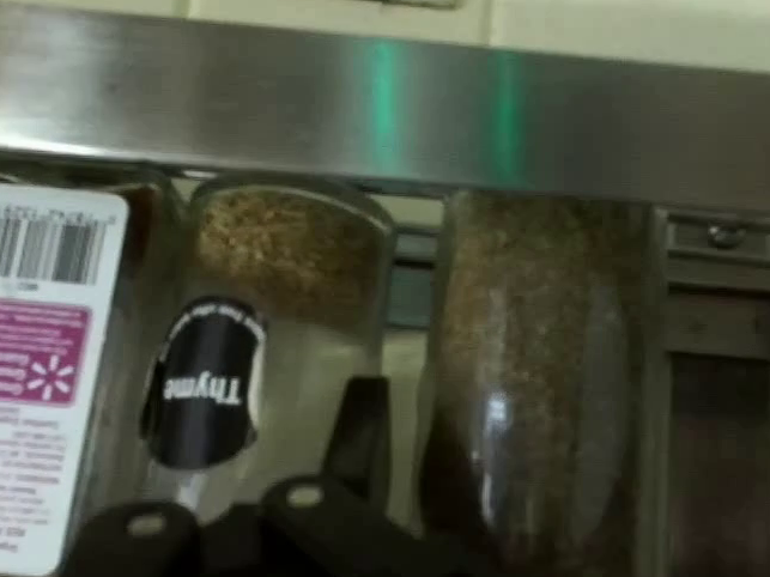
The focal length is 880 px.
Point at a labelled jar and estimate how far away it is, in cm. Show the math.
Pixel: (276, 334)
Opposite edges: (169, 329), (367, 374)
Apparent size = √((367 − 169)² + (374 − 329)²) = 203 px
Real size ≈ 3.8 cm
Distance = focal length × real size ÷ apparent size = 880 × 3.8 ÷ 203 = 16.5 cm
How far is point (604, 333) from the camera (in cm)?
14.3
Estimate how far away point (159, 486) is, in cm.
15.5
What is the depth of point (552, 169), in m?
0.135
